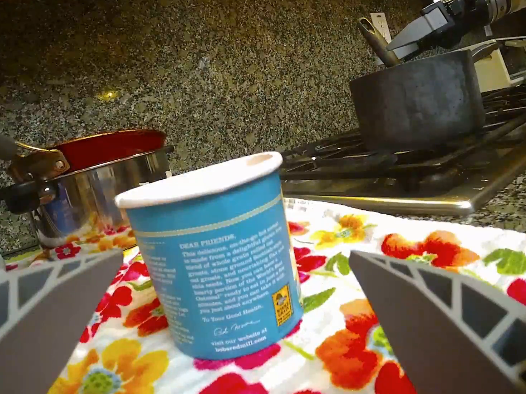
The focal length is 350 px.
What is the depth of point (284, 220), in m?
0.17
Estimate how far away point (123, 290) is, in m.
0.26
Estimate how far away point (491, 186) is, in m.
0.26
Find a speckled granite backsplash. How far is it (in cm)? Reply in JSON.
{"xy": [242, 65], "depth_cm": 81.6}
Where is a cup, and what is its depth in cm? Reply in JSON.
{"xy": [211, 230], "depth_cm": 14.3}
